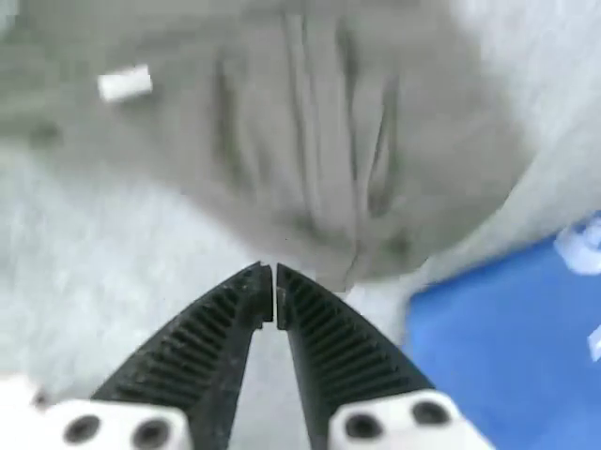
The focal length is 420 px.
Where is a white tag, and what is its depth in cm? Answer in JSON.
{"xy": [124, 82], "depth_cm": 17.6}
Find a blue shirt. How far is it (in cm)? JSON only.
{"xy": [507, 309], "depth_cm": 19.9}
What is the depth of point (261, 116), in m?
0.181
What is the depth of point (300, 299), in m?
0.119
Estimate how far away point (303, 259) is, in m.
0.208
